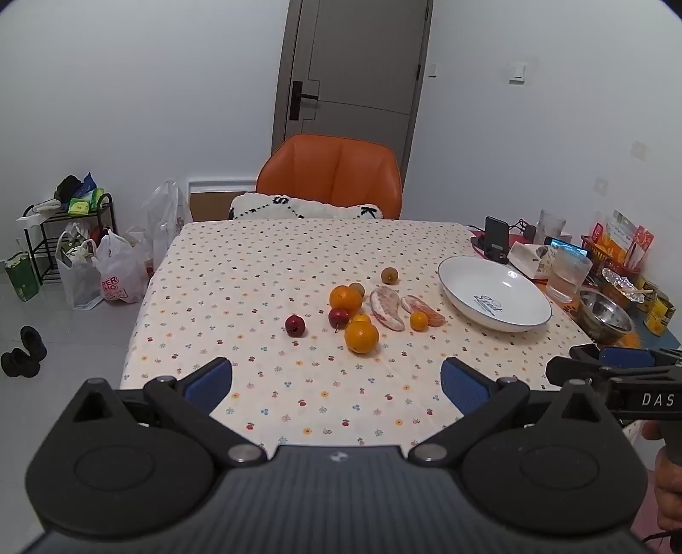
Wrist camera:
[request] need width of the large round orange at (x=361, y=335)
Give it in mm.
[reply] 40 mm
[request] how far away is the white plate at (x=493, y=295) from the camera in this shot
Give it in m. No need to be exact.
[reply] 0.52 m
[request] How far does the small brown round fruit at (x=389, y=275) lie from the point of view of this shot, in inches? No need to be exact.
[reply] 20 in
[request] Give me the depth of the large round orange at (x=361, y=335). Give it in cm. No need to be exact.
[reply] 35 cm
